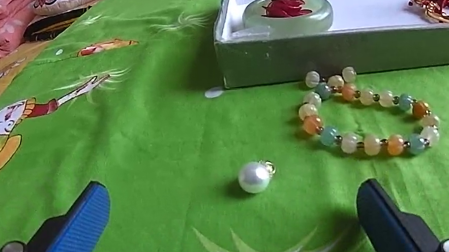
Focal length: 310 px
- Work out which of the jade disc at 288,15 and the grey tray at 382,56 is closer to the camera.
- The grey tray.
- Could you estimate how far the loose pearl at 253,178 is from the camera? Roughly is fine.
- Approx. 13 cm.
